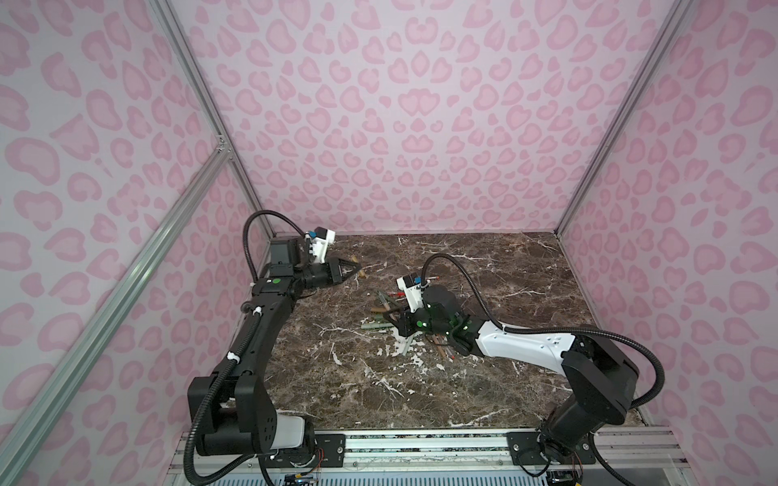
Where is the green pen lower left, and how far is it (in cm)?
(372, 325), 96.3 cm
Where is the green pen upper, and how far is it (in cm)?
(403, 306), 75.4 cm
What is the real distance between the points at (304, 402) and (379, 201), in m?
0.716
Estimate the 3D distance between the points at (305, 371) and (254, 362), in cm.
46.9
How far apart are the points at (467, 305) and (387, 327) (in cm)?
27.7
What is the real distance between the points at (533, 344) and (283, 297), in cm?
45.7
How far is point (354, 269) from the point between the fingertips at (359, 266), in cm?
2.4
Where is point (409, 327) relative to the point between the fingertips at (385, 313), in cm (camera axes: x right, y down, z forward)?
6.1, 1.9, -8.4
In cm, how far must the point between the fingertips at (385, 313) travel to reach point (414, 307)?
10.9
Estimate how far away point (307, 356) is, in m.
0.910
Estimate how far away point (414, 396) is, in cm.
83.2
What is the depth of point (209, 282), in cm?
90.2
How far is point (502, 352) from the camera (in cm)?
58.5
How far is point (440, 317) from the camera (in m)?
0.664
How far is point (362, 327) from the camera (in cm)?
96.3
